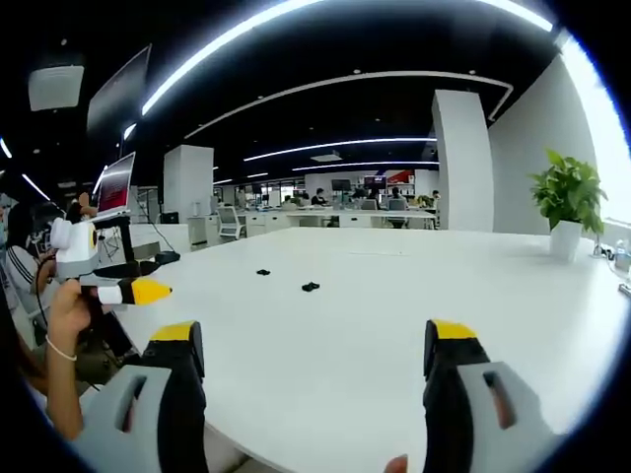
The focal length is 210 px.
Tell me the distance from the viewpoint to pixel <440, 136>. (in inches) Roughly 94.7 in.
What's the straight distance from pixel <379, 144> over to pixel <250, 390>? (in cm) Roughly 543.1 cm.
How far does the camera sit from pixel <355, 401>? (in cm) Roughly 13.1 cm.
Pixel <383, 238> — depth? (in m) Roughly 0.861 m.
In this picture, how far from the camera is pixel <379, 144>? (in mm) Roughly 4707 mm.
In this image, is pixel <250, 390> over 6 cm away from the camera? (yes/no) Yes.
